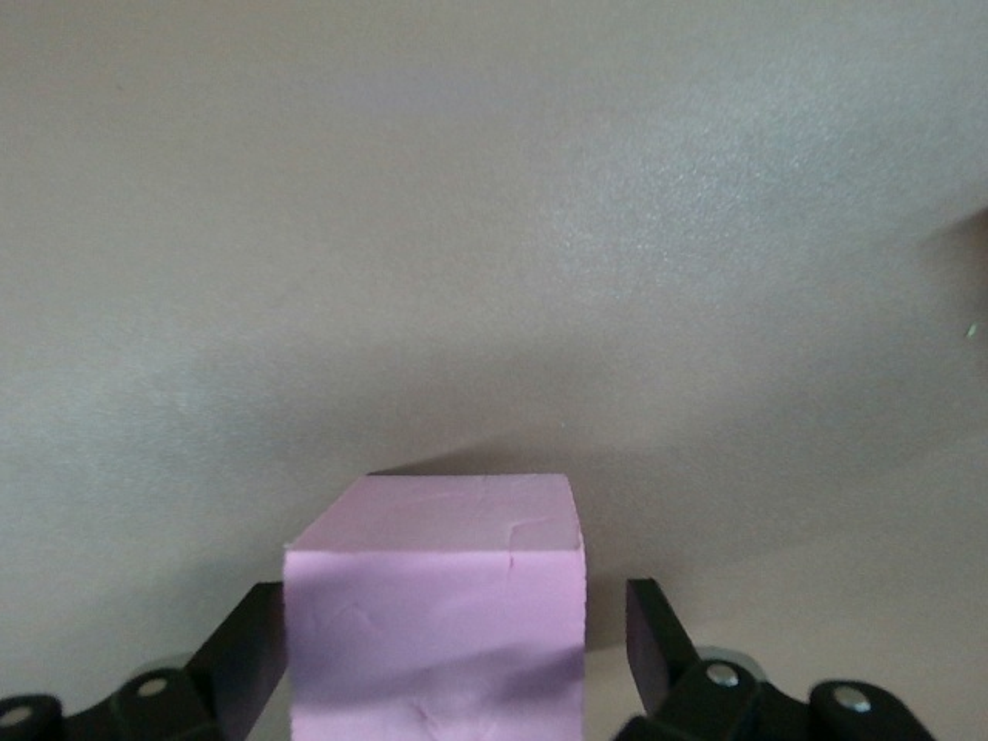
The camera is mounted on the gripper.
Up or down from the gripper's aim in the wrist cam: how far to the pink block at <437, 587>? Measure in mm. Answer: up: 23 millimeters
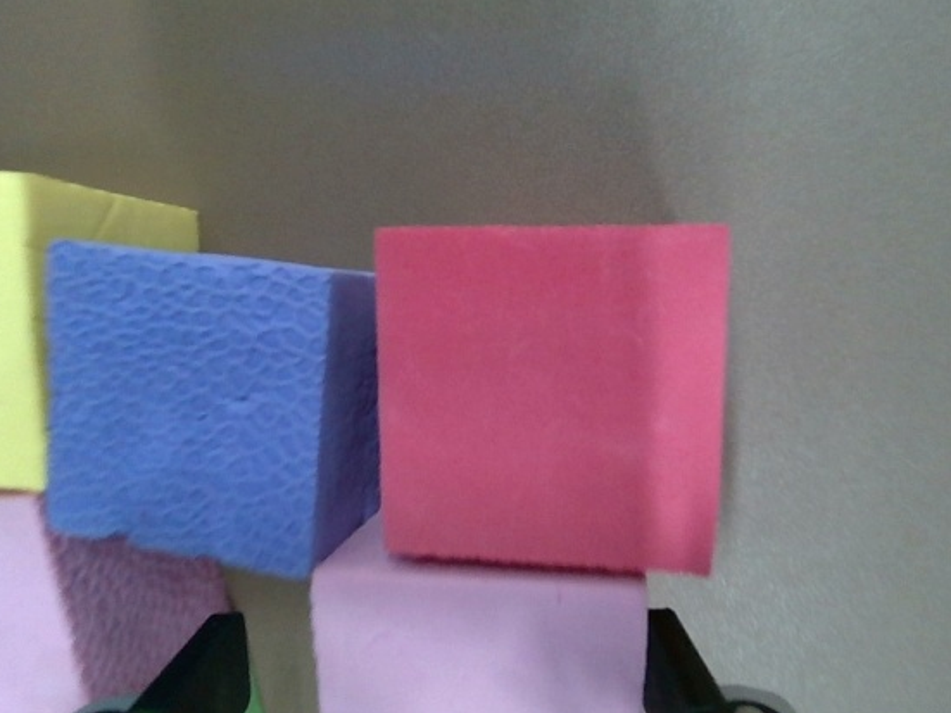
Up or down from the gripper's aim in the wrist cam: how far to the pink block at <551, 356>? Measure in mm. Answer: up: 69 millimeters
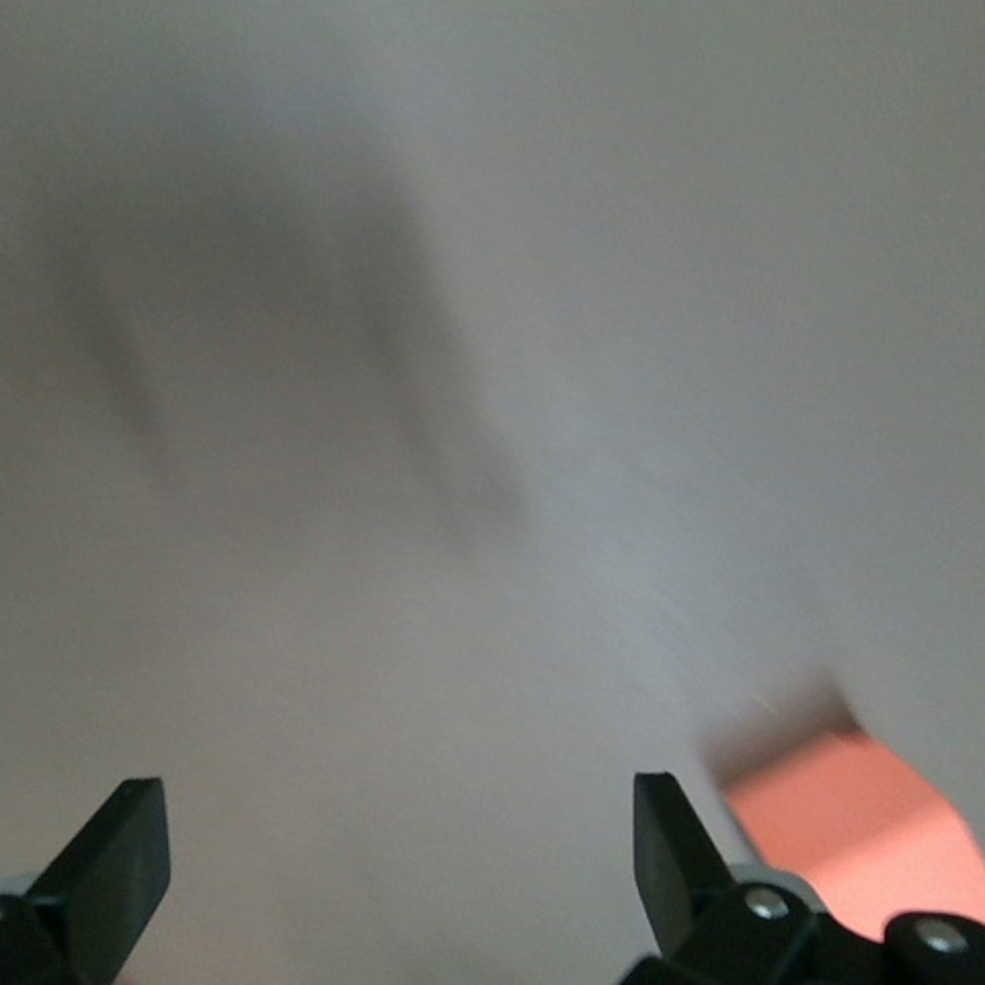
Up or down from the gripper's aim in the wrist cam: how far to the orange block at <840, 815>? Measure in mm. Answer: down: 66 millimeters
